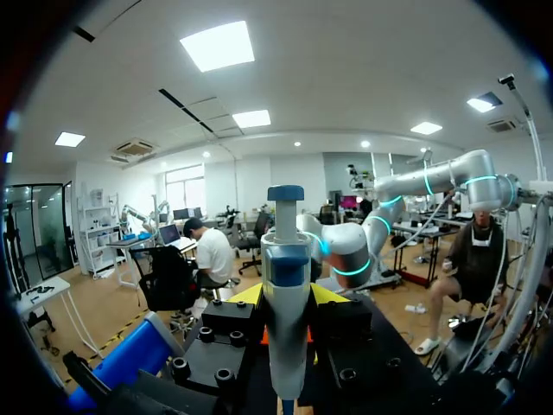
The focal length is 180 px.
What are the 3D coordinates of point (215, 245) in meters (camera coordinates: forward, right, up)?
(1.706, -0.686, -0.283)

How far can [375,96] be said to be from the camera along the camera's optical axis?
2.06 metres

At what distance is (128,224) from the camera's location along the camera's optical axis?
2108 millimetres

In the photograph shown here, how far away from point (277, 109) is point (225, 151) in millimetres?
2220

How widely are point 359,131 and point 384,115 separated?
90.9 cm

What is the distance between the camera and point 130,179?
3.79m

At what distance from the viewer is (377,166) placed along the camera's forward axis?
534.5 cm

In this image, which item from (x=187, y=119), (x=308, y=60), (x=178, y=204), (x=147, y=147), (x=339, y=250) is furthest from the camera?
(x=178, y=204)

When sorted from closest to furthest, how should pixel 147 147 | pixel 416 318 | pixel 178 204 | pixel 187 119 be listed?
1. pixel 416 318
2. pixel 187 119
3. pixel 147 147
4. pixel 178 204

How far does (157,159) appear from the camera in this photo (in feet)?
11.88

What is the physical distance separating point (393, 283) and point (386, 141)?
369.2 centimetres

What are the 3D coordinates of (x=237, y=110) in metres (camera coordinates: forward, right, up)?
(2.468, -0.755, 1.667)

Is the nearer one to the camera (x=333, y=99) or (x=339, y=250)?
(x=339, y=250)

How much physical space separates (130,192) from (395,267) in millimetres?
6376

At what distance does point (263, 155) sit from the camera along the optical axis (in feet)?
16.90

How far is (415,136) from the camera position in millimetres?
3536

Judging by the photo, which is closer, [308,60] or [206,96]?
[308,60]

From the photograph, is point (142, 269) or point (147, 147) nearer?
point (142, 269)

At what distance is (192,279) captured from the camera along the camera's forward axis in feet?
4.17

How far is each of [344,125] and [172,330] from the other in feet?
14.24

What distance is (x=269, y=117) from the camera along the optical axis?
281.2 cm

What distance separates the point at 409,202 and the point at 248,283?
3965mm

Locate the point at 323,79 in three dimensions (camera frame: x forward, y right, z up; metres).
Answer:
(1.794, 0.478, 1.704)
